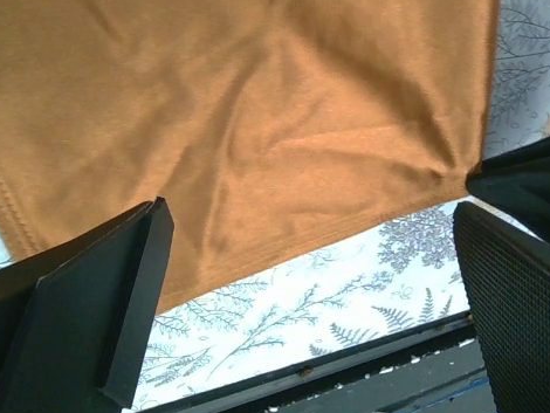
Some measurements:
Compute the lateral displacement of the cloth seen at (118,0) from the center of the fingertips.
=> Left 2.8 inches.
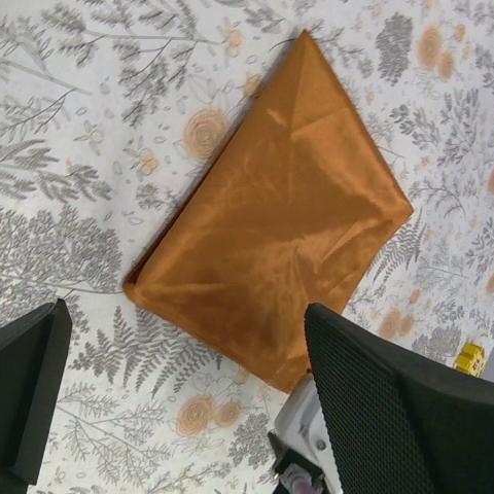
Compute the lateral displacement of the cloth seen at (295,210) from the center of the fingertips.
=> Right 3.7 inches.
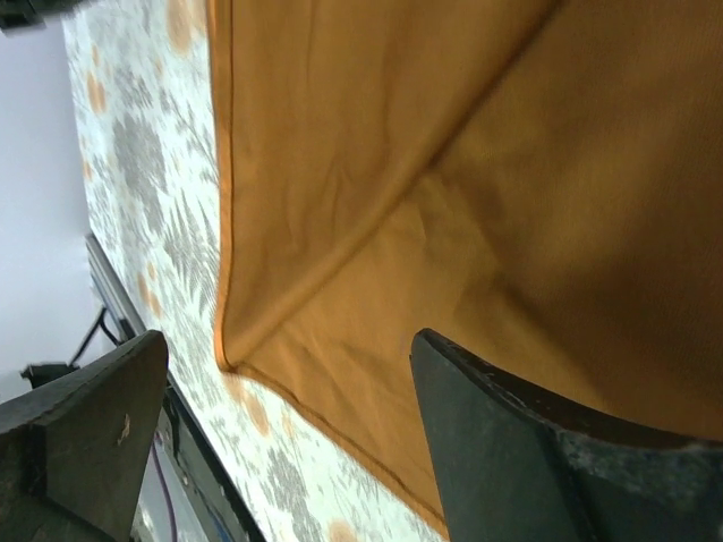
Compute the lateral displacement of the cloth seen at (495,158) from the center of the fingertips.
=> Right 2.2 inches.
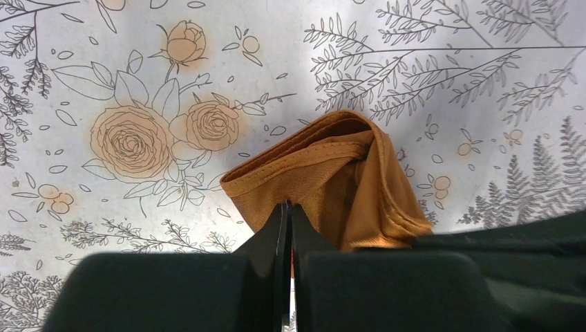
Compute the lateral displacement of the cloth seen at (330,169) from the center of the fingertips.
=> Right 0.8 inches.
